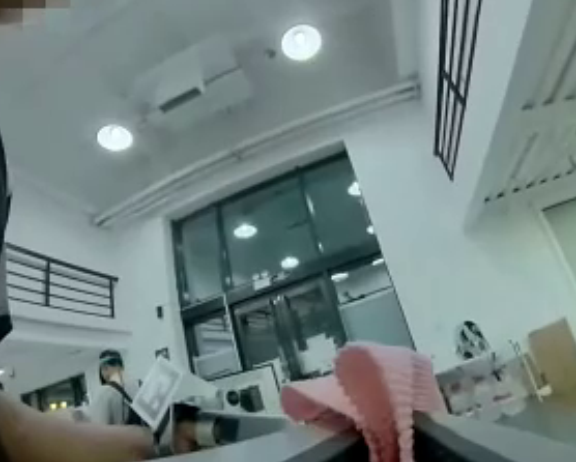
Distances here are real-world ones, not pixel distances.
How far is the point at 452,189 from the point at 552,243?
1.732 meters

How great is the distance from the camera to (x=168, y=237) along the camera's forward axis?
20.076 ft

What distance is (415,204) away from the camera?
4.408 m

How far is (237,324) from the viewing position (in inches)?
202.23

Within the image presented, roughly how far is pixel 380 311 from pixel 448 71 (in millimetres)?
3335

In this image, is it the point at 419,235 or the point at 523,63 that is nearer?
the point at 523,63

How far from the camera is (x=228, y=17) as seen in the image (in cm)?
407.6

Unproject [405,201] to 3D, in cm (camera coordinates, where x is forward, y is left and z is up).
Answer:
(448.5, -173.0, 46.0)

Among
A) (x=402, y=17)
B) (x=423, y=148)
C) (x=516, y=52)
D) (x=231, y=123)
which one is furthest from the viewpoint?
(x=231, y=123)

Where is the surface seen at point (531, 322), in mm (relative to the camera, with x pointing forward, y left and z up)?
(3172, -3149, -1222)

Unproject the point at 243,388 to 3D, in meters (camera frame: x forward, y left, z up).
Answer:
(1.696, 0.286, -0.866)

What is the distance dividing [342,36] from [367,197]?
253.6 cm

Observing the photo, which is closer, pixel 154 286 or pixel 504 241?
pixel 504 241

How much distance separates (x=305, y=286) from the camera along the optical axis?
4931 millimetres

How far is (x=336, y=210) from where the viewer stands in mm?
5170

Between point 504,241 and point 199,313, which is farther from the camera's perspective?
point 199,313

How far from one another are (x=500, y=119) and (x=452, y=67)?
1.209m

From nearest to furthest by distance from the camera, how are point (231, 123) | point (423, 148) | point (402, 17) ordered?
point (402, 17) < point (423, 148) < point (231, 123)

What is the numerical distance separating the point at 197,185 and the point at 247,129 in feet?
4.441

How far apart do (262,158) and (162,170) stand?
191.3cm

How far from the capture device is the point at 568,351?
2.782 metres

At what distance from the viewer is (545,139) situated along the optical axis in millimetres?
2636

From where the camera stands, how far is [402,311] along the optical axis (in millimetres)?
4009
